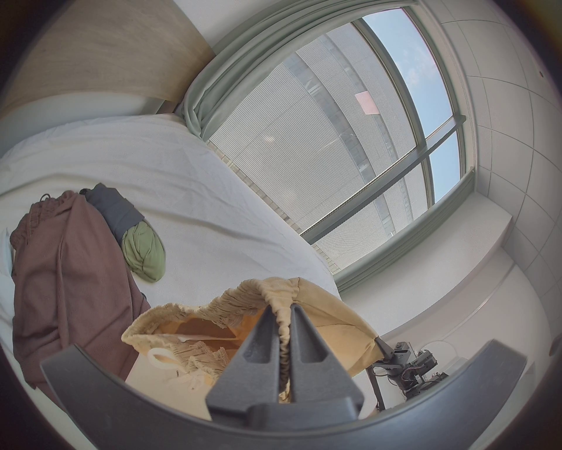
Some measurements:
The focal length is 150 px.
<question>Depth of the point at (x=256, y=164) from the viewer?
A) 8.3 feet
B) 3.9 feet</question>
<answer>B)</answer>
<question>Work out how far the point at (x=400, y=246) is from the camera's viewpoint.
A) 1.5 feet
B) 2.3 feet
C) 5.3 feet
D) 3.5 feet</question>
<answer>C)</answer>
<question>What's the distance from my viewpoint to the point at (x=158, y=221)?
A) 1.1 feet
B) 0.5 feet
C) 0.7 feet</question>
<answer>A)</answer>
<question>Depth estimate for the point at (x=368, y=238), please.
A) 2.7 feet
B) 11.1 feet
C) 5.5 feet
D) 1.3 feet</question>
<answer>C)</answer>
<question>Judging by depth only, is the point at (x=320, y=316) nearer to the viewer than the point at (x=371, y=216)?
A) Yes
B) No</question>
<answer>A)</answer>
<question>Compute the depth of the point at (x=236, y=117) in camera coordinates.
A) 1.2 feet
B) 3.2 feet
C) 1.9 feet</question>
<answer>B)</answer>
